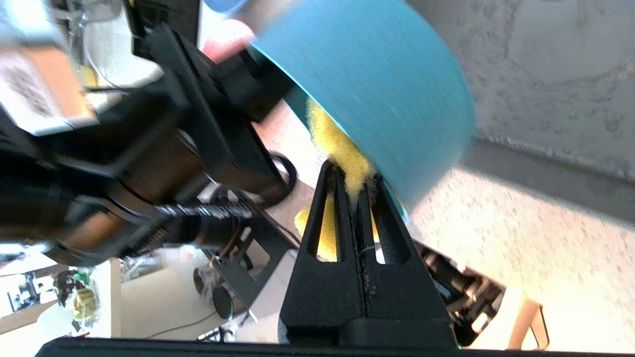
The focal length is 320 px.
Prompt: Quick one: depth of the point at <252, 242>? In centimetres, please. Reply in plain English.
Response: Looking through the camera, the point at <252, 242> is about 60 centimeters away.

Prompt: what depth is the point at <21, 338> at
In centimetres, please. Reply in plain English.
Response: The distance between the camera and the point at <21, 338> comes out to 281 centimeters.

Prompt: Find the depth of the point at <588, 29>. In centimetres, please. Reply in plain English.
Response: Looking through the camera, the point at <588, 29> is about 41 centimeters away.

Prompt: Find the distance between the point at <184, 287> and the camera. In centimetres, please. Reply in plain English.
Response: Seen from the camera, the point at <184, 287> lies at a depth of 197 centimeters.

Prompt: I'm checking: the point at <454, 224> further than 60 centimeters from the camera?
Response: no

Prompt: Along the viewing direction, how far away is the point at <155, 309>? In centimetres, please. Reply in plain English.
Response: Seen from the camera, the point at <155, 309> lies at a depth of 171 centimeters.

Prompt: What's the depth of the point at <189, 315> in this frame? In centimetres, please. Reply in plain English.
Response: The camera sees the point at <189, 315> at a depth of 174 centimeters.

